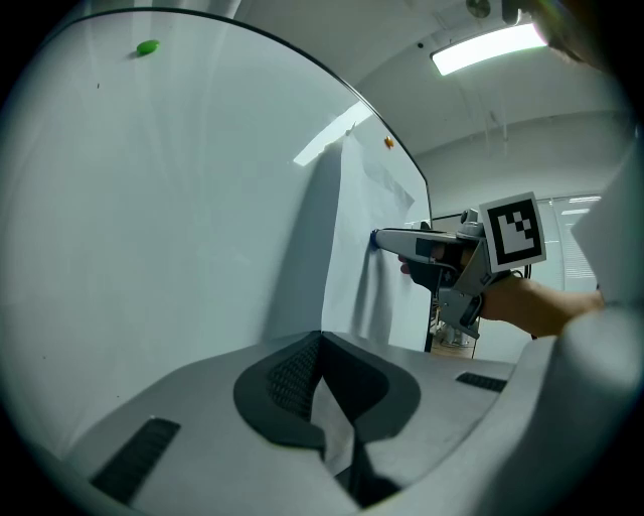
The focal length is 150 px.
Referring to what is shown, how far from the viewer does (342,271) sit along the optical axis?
168mm

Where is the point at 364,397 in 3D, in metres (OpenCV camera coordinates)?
(0.022, 0.072, 0.061)

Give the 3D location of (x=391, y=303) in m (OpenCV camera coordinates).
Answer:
(0.120, 0.079, 0.245)

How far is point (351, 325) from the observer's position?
0.177m

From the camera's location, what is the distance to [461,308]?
127 millimetres

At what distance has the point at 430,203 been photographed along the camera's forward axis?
495 mm

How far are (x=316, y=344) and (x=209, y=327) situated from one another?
78 millimetres

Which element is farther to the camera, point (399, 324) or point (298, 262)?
point (399, 324)

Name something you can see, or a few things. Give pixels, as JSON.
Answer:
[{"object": "whiteboard", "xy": [181, 202]}]

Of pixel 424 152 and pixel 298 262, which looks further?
pixel 424 152

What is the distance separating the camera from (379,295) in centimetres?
21.9

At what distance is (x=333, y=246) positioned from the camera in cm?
16.3

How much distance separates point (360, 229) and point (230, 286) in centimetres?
16.2

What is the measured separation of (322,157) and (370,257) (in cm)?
14.5

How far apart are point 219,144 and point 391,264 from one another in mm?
279

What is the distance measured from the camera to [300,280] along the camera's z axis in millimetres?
137

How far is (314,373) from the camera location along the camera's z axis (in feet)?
0.297

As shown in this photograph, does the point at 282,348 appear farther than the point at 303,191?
No
